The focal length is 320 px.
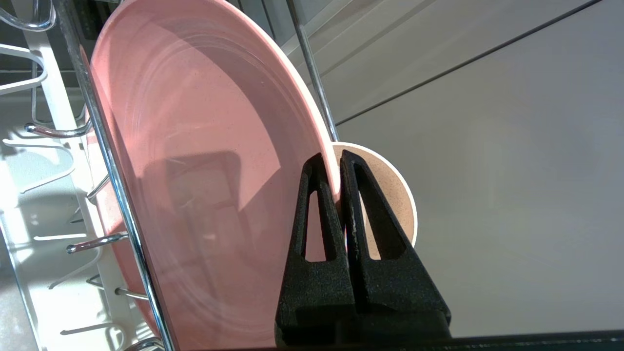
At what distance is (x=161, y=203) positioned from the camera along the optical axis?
199 millimetres

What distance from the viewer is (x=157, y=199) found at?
0.200 metres

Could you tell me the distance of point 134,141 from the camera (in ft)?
0.645

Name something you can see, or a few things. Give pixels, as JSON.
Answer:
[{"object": "chrome prongs", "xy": [93, 243]}, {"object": "pink plate", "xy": [204, 185]}]
